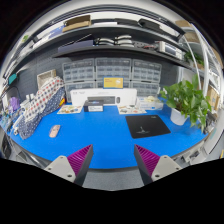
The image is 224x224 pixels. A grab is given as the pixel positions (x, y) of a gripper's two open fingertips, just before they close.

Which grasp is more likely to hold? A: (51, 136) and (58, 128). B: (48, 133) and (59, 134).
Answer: B

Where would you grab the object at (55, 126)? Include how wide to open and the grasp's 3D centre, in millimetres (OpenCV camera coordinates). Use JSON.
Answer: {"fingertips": [[49, 131], [60, 131]], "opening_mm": 88, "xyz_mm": [-341, 118, 431]}

